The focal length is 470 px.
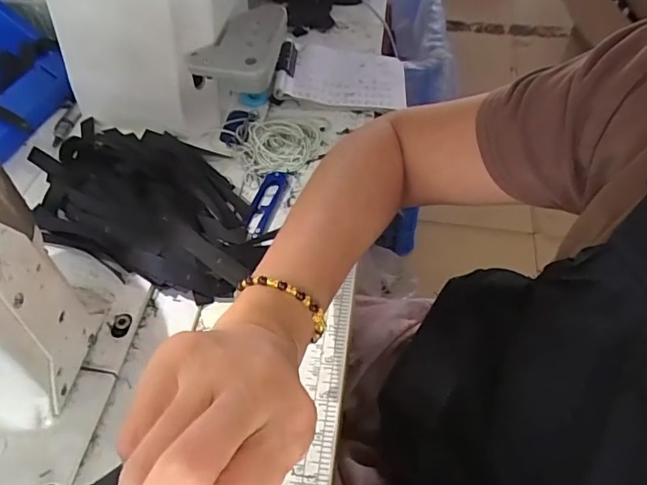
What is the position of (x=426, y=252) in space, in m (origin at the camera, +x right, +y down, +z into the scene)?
(0.266, 0.026, 1.217)

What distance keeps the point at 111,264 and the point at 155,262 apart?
0.038 meters

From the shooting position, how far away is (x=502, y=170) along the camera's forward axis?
298 millimetres

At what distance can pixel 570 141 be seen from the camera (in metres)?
0.252

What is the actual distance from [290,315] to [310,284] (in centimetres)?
2.4

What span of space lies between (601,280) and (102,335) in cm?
31.7

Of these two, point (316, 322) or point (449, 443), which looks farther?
point (449, 443)

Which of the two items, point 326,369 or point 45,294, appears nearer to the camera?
point 45,294

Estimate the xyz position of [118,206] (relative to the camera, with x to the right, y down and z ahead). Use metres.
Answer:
(-0.168, -0.030, 0.391)

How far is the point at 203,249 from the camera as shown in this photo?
14.87 inches

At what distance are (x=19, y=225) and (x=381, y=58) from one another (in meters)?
0.443

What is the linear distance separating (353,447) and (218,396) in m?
0.407

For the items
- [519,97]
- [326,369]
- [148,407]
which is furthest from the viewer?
[326,369]

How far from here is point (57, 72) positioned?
19.14 inches

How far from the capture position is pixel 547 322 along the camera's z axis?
10.72 inches

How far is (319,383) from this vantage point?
0.336 meters

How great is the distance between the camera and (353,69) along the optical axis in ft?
1.780

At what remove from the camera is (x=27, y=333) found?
26.3 cm

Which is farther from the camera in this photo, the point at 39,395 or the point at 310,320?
the point at 39,395

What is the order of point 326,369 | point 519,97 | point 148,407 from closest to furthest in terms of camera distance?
point 148,407
point 519,97
point 326,369

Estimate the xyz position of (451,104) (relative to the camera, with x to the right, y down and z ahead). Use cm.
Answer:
(9.2, -9.9, 33.4)

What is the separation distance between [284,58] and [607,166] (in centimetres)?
37.8

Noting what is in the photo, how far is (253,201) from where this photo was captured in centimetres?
43.4
